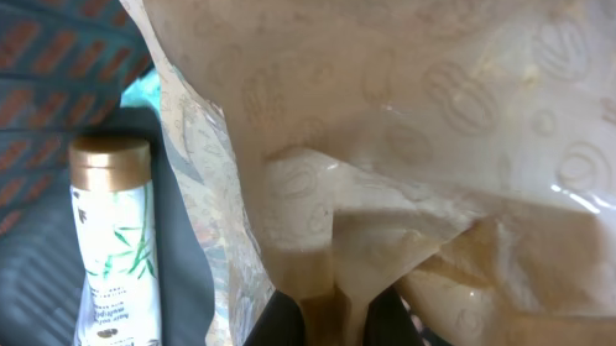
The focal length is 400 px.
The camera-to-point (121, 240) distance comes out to 27 cm.
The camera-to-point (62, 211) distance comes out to 31 cm.
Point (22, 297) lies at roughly 33 cm from the camera.
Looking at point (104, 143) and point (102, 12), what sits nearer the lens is point (102, 12).
